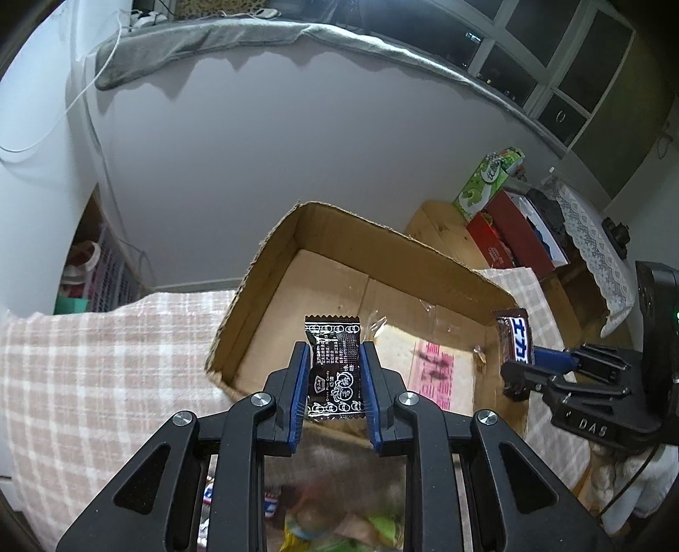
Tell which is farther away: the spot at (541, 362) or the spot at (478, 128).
spot at (478, 128)
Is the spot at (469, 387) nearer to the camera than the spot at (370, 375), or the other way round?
spot at (370, 375)
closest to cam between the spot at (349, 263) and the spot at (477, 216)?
spot at (349, 263)
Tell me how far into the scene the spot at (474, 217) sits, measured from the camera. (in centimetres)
76.0
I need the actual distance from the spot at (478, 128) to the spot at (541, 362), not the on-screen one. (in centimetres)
69.5
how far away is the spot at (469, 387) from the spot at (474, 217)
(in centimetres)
73.5
